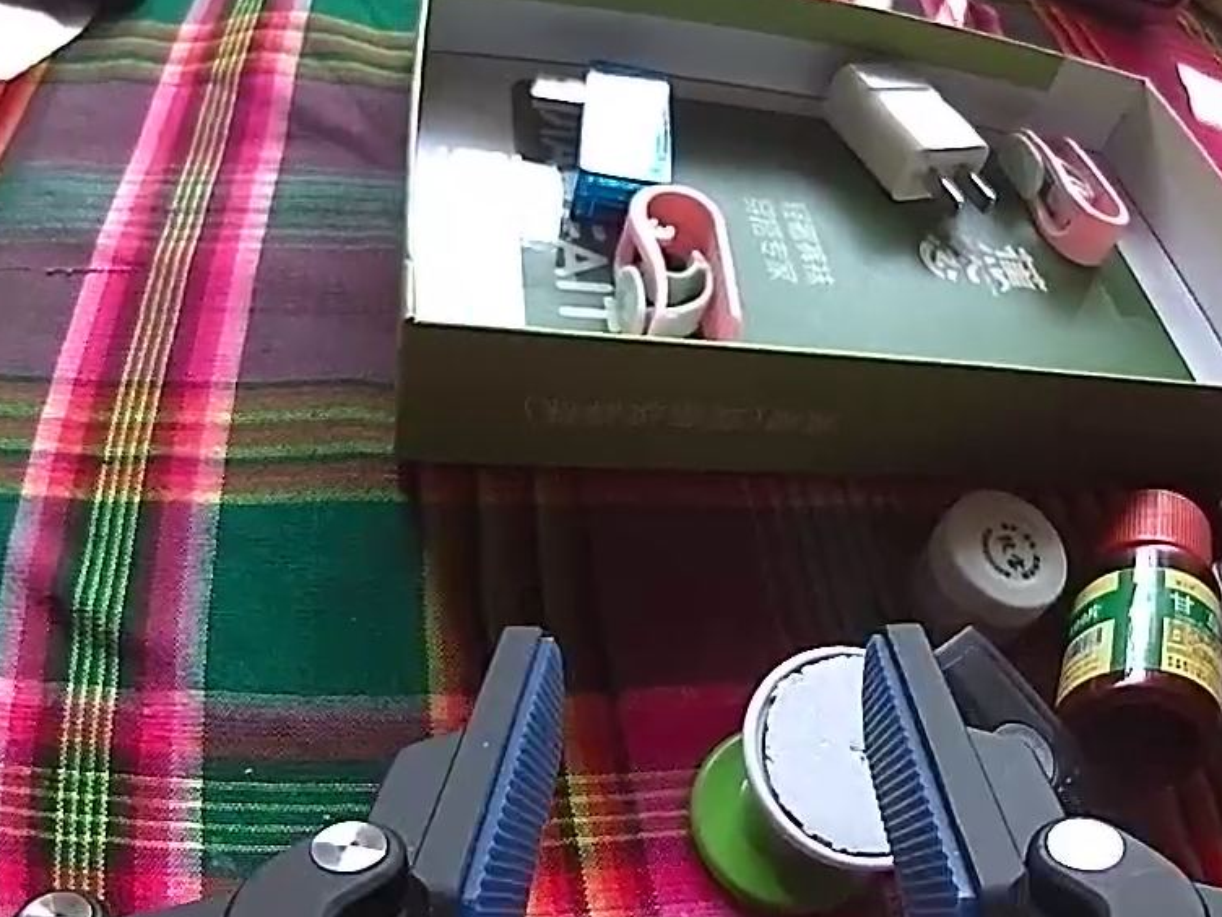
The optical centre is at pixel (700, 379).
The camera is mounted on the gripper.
Estimate the offset from the camera to the white charger in inches, expressed along x right, y down, z forward.
2.2, -2.9, 10.5
where is the green-rimmed spool relative to the camera? answer as x, y, z in inches, using x right, y down, z forward.
0.5, 2.0, 5.0
